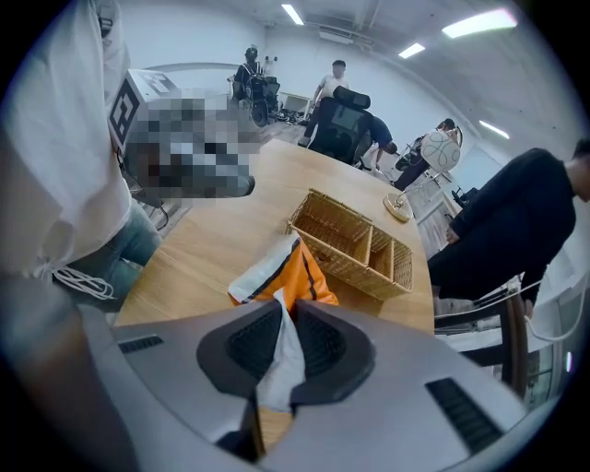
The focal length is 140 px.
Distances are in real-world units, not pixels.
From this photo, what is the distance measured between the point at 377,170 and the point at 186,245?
3.622 metres

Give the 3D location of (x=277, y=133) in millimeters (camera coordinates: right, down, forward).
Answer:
(-329, -2190, 2703)

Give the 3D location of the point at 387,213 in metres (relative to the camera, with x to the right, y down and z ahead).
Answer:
(0.390, -0.077, 0.507)

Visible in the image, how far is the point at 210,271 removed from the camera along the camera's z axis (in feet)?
0.864

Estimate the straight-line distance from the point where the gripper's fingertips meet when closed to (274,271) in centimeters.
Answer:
2.7

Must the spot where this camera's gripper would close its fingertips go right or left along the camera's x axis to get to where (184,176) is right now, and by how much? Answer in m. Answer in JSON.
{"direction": "left", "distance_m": 0.100}

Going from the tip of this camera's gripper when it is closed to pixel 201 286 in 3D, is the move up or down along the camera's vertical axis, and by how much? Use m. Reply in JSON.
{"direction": "down", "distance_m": 0.057}

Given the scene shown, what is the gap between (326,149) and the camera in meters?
1.290

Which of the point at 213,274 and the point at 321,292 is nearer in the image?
the point at 321,292

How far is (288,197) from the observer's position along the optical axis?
430mm

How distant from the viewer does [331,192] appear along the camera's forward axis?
19.44 inches

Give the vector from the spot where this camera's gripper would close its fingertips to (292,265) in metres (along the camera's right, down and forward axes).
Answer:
(0.007, -0.023, 0.016)

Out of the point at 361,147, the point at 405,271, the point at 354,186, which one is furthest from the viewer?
the point at 361,147

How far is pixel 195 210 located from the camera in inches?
13.15

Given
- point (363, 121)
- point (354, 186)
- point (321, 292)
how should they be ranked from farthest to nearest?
point (363, 121)
point (354, 186)
point (321, 292)

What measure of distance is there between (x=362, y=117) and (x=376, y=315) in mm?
1552

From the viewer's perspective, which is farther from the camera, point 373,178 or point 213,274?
point 373,178

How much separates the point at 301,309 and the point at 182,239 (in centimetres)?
33.0

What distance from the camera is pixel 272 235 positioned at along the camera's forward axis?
1.126 ft

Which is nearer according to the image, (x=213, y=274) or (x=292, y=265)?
(x=292, y=265)

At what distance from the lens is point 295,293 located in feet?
0.363

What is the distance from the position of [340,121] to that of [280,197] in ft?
4.141

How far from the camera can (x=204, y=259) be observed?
0.895 ft

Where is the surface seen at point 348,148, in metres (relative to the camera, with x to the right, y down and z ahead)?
(0.558, -0.842, 1.235)

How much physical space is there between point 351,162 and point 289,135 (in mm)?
2095

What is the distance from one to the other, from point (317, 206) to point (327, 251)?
0.136m

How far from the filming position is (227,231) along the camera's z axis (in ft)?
1.059
